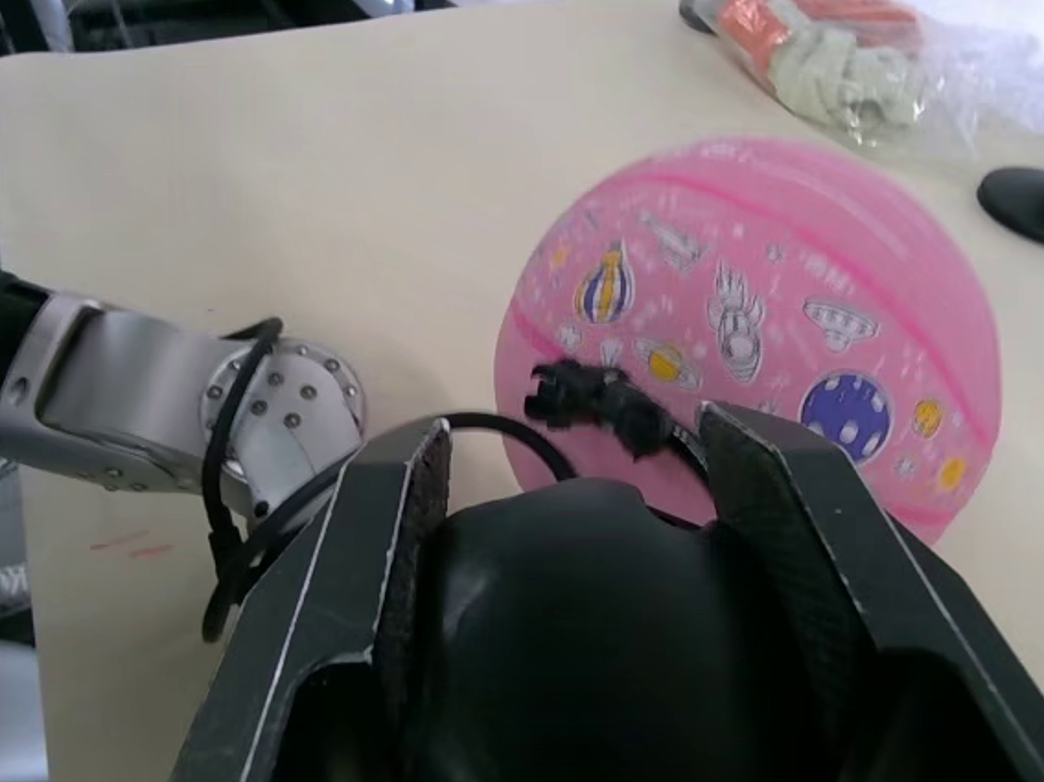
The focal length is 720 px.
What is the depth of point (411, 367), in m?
0.37
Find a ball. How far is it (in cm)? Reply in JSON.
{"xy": [766, 276], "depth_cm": 20.2}
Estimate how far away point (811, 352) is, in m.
0.20
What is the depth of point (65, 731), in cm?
24.1
